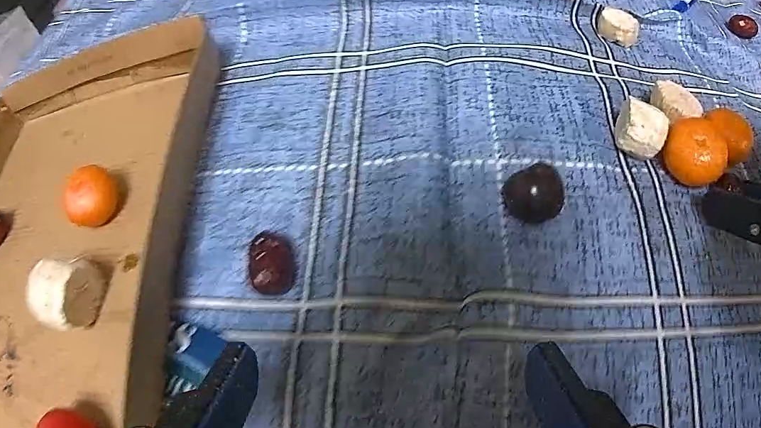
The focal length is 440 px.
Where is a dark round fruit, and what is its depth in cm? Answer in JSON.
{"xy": [534, 190], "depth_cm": 17.5}
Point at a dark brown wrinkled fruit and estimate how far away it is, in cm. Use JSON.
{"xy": [270, 250], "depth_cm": 17.3}
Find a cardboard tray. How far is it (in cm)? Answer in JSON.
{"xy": [128, 103], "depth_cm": 24.3}
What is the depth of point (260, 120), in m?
0.226
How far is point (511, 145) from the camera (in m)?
0.205
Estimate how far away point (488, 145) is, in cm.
20.6
